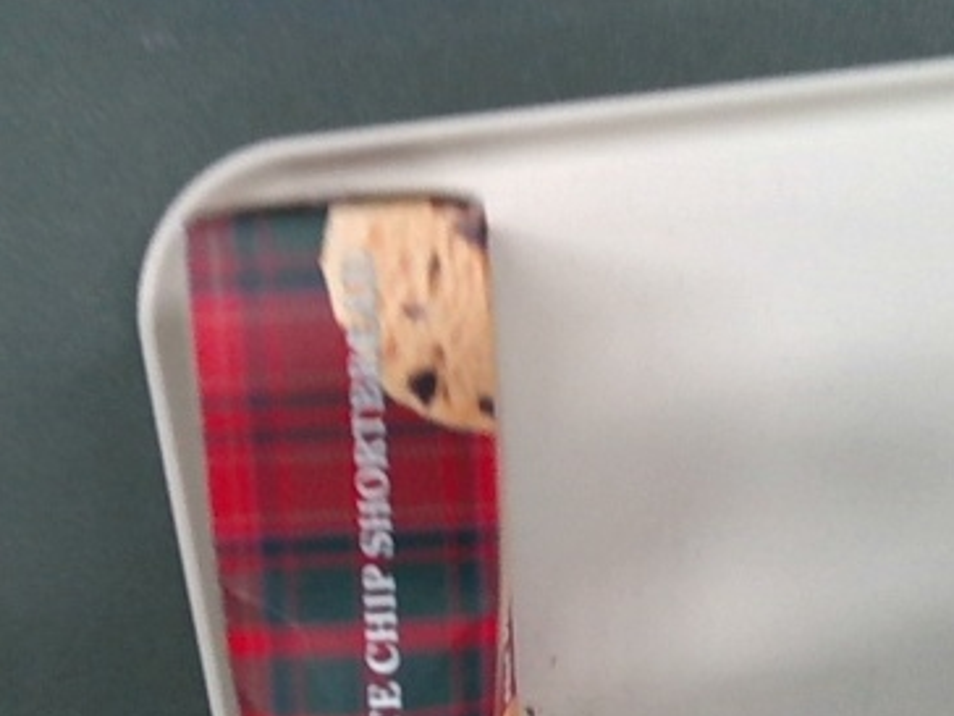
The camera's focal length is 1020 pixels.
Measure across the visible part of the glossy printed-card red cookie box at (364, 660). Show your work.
Physical span ~ 4.0 cm
Edges: (231, 671), (508, 650)
Span in the image = sqrt((508 - 231)**2 + (671 - 650)**2) = 278 px
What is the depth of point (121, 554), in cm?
20.9
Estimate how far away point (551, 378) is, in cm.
21.0
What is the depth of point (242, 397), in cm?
13.5
